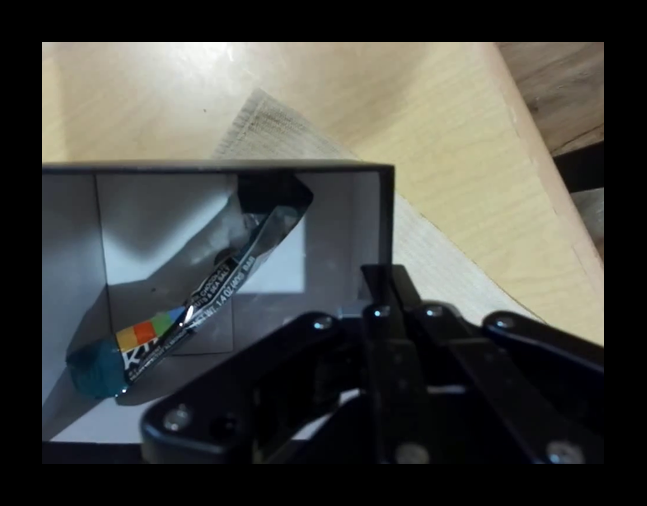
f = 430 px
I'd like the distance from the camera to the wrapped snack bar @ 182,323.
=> 20 centimetres.
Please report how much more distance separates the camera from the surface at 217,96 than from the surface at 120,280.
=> 11 centimetres.
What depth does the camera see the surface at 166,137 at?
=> 37 centimetres.
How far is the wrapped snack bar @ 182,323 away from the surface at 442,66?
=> 31 centimetres.
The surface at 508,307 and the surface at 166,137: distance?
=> 33 centimetres.
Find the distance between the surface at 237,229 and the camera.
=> 25 centimetres.
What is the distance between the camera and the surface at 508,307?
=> 37 centimetres.
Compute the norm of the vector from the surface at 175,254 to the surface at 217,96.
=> 18 centimetres.
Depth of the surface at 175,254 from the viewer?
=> 25 centimetres.
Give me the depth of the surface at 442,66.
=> 37 centimetres.
